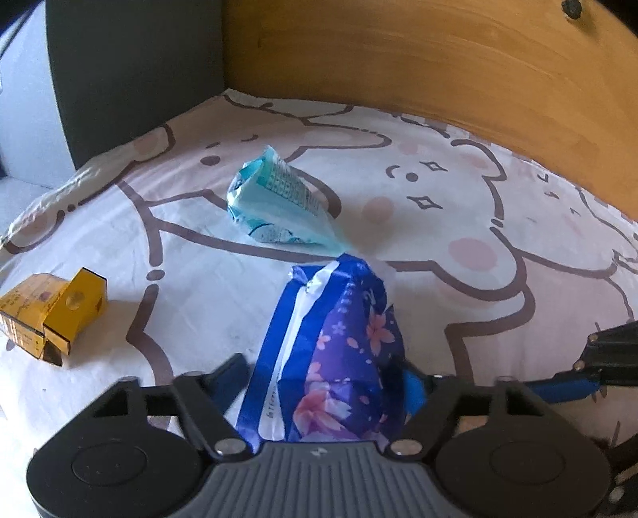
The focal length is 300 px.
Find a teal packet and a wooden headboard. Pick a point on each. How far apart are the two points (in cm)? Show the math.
Teal packet: pixel (275, 203), depth: about 18.4 cm
Wooden headboard: pixel (439, 60), depth: about 33.2 cm
Gap in the image plane: about 37.3 cm
Depth gap = 33.2 - 18.4 = 14.8 cm
Straight-line distance = sqrt(gap in the image plane^2 + depth gap^2) = sqrt(37.3^2 + 14.8^2) = 40.1 cm
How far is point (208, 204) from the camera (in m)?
0.255
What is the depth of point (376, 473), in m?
0.052
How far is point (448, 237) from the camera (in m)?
0.243
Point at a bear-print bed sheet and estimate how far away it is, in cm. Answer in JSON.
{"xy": [459, 223], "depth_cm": 25.8}
